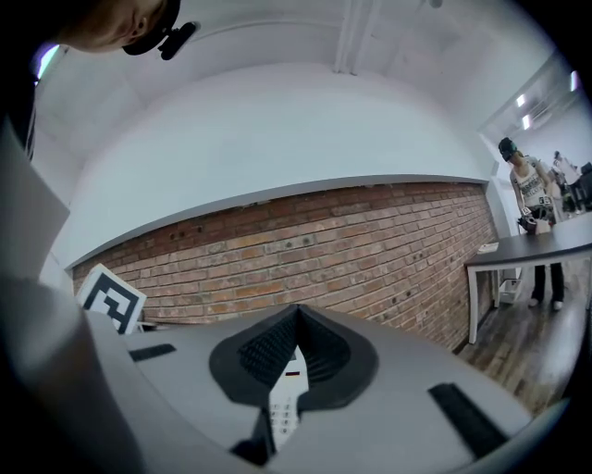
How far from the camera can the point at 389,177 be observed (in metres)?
0.661

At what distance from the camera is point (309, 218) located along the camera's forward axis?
0.703 m

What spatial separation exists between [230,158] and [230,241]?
0.413 m

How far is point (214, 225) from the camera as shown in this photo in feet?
2.195

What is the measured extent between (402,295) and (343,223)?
1.751ft

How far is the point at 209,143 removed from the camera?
0.624 metres

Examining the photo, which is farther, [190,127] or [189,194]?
[190,127]

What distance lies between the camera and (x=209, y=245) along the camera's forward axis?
0.645 m

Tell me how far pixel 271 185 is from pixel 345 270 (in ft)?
1.729

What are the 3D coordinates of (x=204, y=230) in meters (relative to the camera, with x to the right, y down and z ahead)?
(-0.494, -0.033, 0.661)

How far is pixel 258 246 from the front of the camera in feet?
2.161

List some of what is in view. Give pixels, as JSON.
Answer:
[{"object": "person", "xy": [532, 186]}]

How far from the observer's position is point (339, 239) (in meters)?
0.689

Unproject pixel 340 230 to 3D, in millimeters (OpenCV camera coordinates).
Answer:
(220, -32, 700)

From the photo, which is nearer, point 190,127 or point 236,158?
point 236,158

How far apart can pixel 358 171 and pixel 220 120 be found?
89.9 centimetres

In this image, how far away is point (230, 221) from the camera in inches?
26.69
